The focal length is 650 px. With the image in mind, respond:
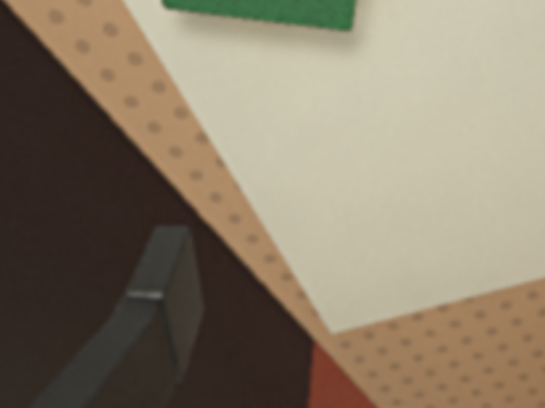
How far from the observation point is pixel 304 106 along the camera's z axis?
426mm

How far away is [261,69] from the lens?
413 mm

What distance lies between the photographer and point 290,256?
1.681 feet

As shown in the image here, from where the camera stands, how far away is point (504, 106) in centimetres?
40.6

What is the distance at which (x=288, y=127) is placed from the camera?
438 millimetres
